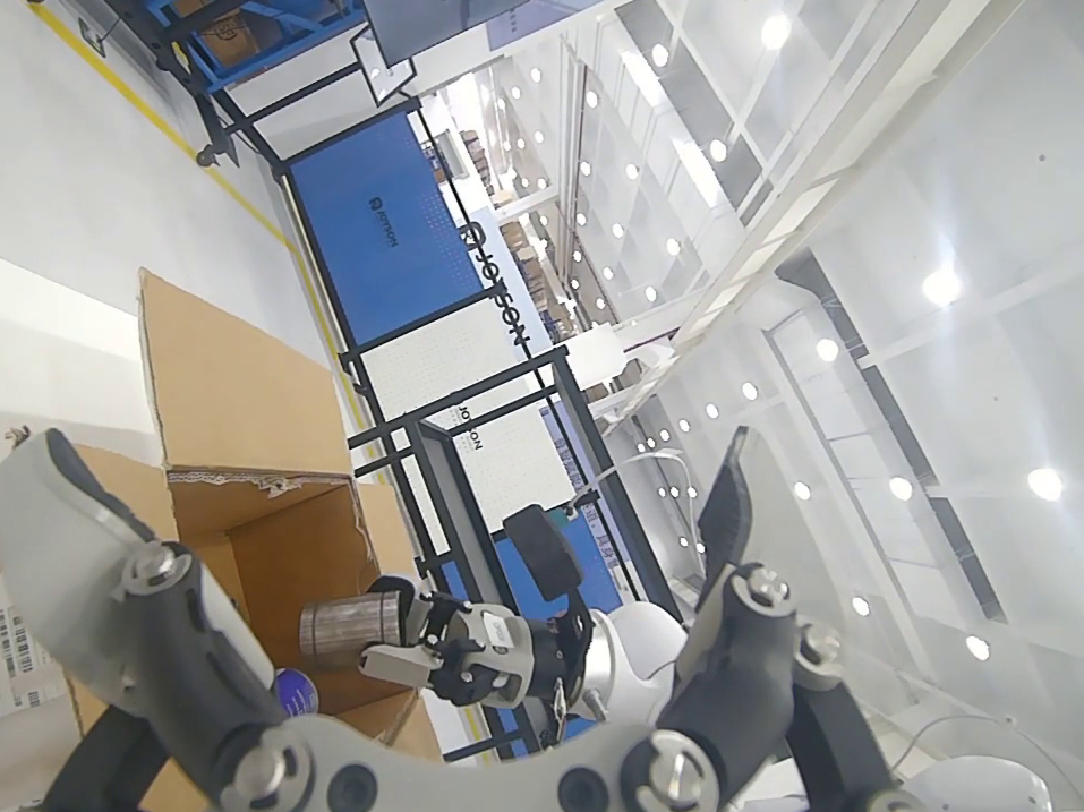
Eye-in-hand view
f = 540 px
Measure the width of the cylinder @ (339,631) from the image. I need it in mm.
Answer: 42 mm
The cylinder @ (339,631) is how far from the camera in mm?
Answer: 372 mm
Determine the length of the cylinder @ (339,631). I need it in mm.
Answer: 70 mm
